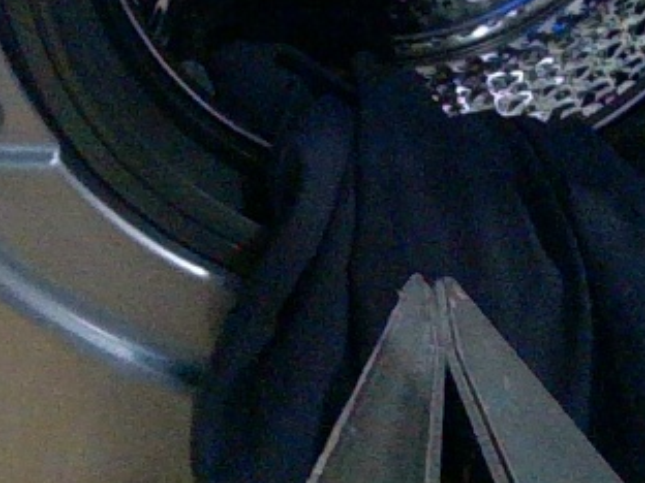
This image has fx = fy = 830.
camera-to-point at <302, 351> distance:
15.8 inches.
depth at the point at <482, 240>:
16.0 inches.
the point at <282, 409> depth estimate:
15.8 inches.
